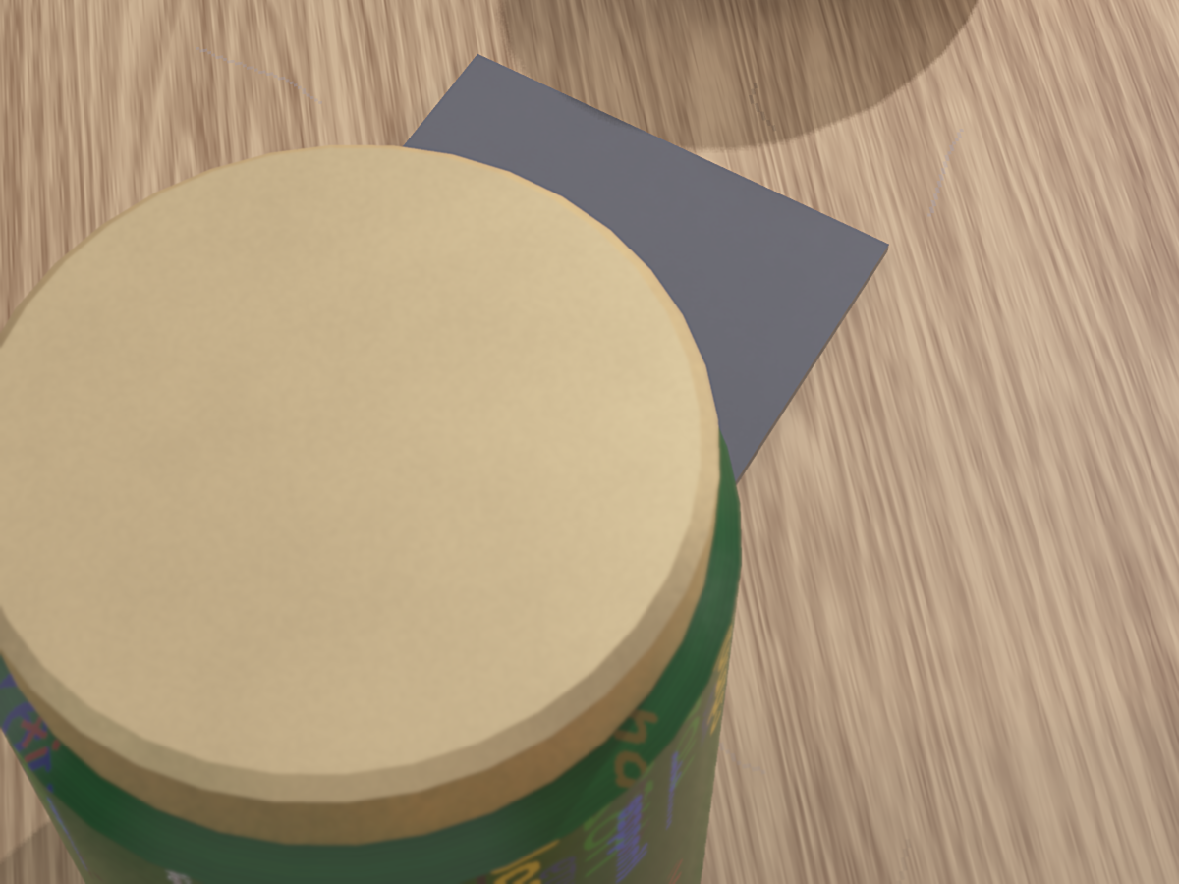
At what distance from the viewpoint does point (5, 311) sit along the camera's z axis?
38.5 centimetres

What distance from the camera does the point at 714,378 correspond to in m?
0.376

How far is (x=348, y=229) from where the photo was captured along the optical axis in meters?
0.245

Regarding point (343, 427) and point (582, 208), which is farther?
point (582, 208)

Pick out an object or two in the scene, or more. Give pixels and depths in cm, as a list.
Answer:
- jar (364,536): 22.5 cm

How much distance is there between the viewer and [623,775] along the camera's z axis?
0.232 m

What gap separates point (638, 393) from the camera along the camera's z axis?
0.768 ft

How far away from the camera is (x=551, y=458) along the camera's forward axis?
0.230 m

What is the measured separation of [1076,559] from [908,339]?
4.9cm

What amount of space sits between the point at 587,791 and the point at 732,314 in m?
0.164

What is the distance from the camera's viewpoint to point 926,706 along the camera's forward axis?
0.347 meters

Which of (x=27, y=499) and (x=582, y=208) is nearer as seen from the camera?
(x=27, y=499)

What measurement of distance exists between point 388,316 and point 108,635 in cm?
4.6

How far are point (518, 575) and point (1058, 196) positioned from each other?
20.5 centimetres

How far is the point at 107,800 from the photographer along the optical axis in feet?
0.751

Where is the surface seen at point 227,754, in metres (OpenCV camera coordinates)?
(-0.034, 0.030, 0.213)

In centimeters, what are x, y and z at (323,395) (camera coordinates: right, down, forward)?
(-2.8, -0.5, 23.4)

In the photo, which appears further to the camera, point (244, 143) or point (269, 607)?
point (244, 143)
